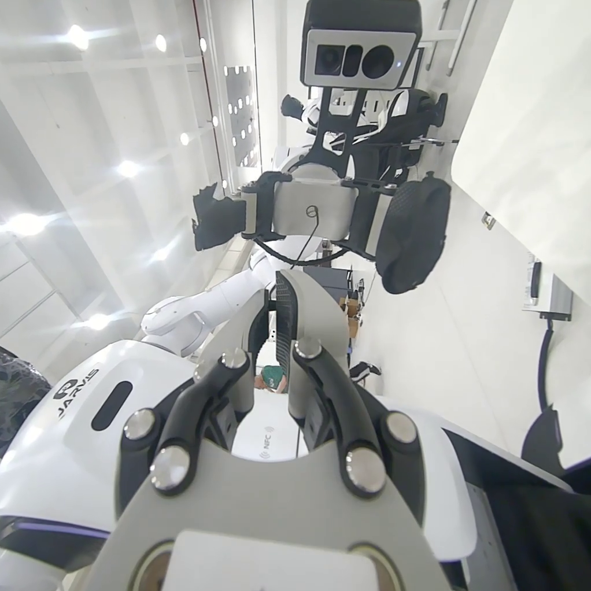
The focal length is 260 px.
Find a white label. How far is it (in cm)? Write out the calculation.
Pixel: (212, 571)
Endpoints: (167, 570), (375, 570)
Size in the image = 375 − 167 = 208 px
Physical size ≈ 3.6 cm
Distance = focal length × physical size / size in the image = 260 × 3.6 / 208 = 4.5 cm
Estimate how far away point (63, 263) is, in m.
3.97
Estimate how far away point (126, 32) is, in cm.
431.4
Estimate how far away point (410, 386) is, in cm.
220.5
